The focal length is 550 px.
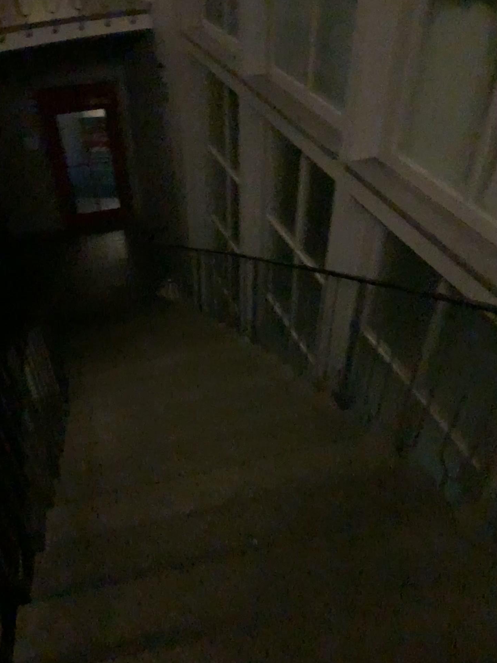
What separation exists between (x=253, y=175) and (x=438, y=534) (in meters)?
3.57

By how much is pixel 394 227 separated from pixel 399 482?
1.20 m

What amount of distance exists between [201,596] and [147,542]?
45 cm

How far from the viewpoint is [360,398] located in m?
3.08

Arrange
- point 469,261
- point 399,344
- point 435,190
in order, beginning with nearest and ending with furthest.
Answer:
point 469,261 → point 435,190 → point 399,344

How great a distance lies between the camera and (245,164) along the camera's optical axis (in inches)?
191

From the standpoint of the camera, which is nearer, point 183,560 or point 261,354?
point 183,560

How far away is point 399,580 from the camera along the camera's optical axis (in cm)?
177

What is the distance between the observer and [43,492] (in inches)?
97.8

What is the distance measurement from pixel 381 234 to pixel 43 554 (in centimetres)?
251

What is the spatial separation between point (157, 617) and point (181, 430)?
58.6 inches

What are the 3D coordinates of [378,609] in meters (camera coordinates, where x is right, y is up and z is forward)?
(0.38, -0.81, 1.61)

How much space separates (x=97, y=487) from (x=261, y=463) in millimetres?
770

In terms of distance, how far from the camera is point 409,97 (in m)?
2.75

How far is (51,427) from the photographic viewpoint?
2.42 meters

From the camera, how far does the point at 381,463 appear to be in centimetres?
255

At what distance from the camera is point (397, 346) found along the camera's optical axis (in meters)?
3.63

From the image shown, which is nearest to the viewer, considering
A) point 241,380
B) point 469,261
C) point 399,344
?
point 469,261

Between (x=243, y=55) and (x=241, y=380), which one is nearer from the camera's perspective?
(x=241, y=380)

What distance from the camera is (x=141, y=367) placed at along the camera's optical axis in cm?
461

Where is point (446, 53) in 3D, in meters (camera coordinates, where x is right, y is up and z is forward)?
(0.89, 1.25, 2.46)

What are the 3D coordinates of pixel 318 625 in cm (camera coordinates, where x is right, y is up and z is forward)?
(20, -84, 159)

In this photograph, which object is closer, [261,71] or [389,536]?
[389,536]
